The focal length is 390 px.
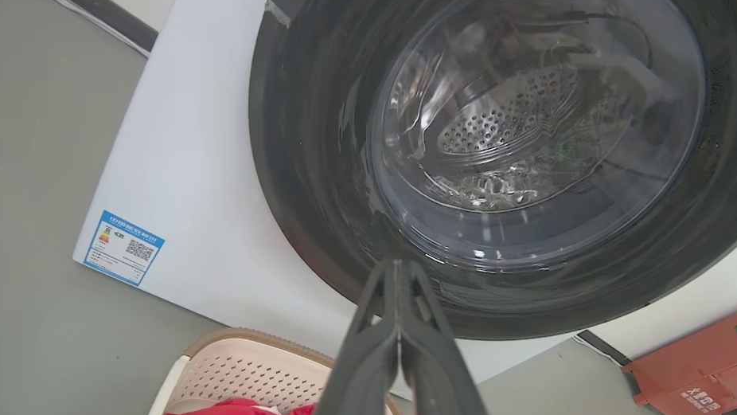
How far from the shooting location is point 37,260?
0.487 meters

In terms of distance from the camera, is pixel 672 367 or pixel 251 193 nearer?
pixel 251 193

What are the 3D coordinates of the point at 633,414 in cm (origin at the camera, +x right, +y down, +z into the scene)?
(86.1, 67.6, 114.5)

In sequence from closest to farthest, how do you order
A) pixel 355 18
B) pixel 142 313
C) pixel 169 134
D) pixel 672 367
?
pixel 355 18, pixel 169 134, pixel 142 313, pixel 672 367

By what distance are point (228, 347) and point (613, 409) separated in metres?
1.220

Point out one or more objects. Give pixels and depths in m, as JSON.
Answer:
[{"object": "orange-red crate", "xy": [715, 366], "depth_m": 1.084}]

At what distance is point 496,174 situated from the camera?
41.5 cm

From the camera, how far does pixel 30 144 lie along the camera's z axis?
1.895 feet

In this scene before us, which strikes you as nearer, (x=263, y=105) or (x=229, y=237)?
(x=263, y=105)

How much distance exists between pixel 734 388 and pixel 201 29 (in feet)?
5.647

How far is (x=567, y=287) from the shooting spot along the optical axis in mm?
423

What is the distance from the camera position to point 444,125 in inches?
14.89

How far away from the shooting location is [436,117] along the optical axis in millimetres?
371

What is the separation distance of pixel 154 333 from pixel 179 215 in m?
0.193

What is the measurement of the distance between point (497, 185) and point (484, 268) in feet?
0.319

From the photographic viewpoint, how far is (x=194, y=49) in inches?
12.18

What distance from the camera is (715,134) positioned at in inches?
12.20

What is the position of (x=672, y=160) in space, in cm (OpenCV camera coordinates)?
(29.1, -4.5, 34.2)
